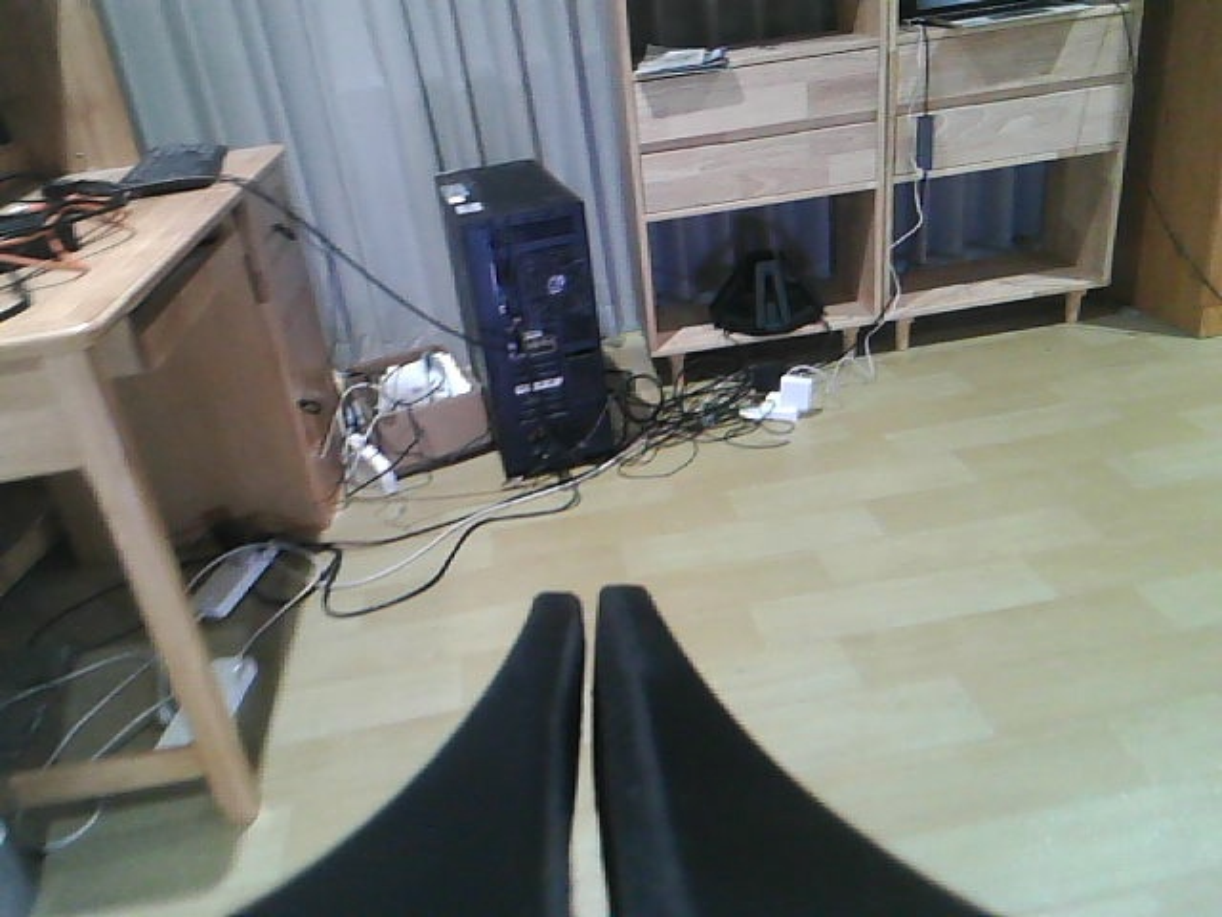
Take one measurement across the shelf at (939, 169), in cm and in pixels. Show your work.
Physical span ≈ 119.5 cm
Edges: (634, 183), (1122, 162)
Apparent span = √((1122 - 634)² + (183 - 162)²) = 488 px
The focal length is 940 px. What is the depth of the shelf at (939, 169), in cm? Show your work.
Depth = focal length · physical span / apparent span = 940 · 119.5 / 488 = 230.2 cm
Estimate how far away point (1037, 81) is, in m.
2.16
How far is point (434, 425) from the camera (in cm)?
213.3
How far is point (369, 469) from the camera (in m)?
2.12
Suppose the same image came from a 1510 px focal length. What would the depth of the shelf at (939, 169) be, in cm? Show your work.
Depth = focal length · physical span / apparent span = 1510 · 119.5 / 488 = 369.8 cm
